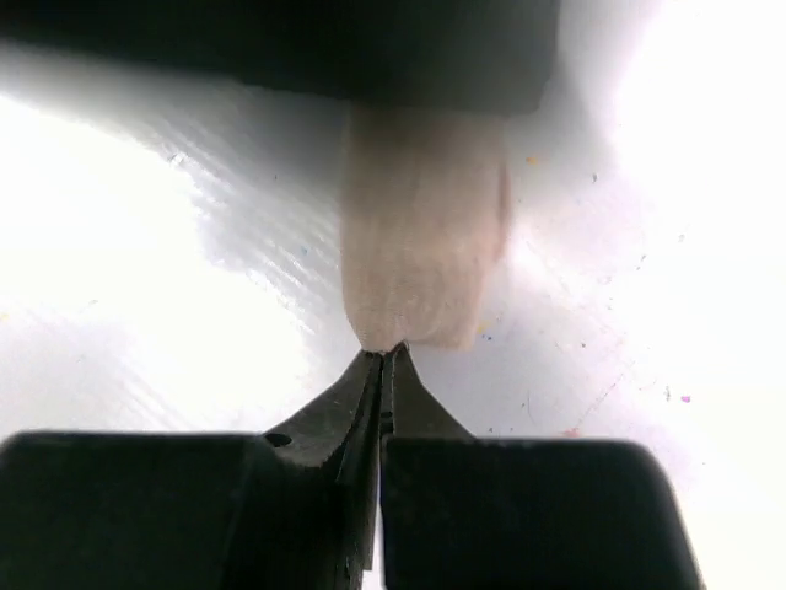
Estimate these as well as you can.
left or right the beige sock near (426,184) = Right.
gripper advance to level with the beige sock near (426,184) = 48 millimetres.
